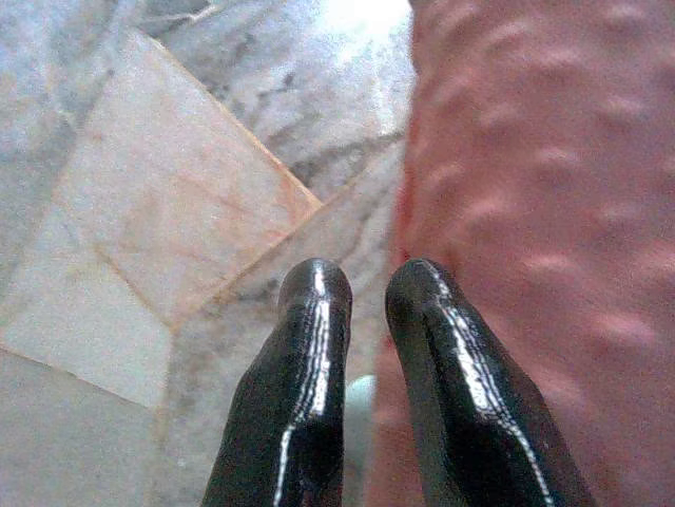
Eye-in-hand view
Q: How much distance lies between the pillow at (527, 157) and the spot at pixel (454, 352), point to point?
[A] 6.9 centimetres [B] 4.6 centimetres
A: A
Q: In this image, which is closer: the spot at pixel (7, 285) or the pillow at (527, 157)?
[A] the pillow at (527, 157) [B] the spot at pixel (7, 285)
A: A
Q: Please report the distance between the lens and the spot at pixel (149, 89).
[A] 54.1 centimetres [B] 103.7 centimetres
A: A
